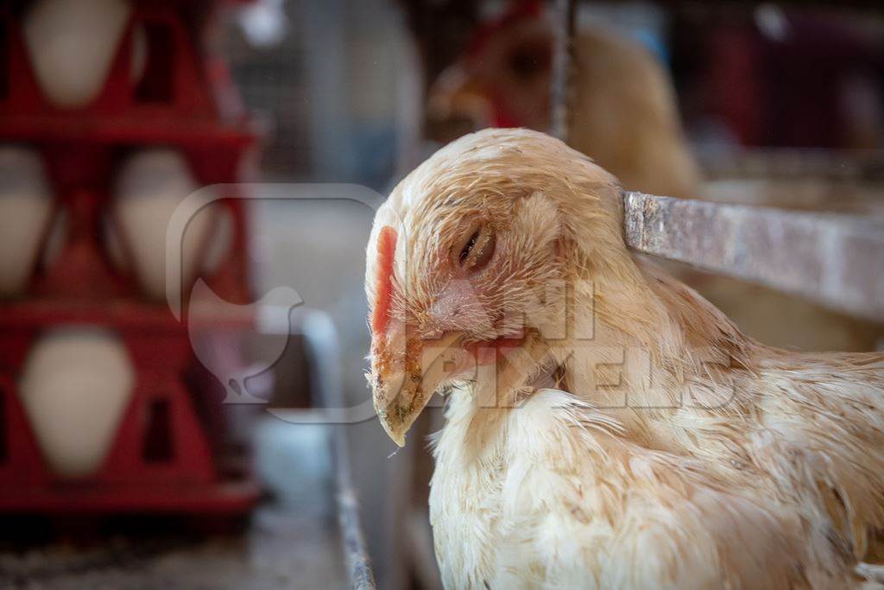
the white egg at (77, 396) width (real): 4.0 cm
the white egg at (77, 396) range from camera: 44.3 cm
